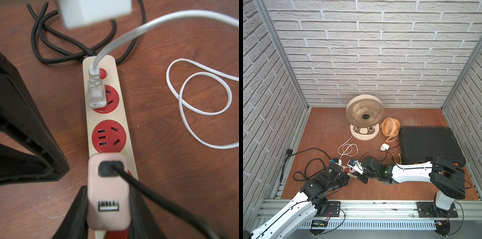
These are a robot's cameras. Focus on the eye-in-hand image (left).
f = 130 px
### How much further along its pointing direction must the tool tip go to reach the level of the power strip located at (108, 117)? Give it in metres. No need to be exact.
0.07m

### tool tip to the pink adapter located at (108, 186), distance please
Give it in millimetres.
25mm

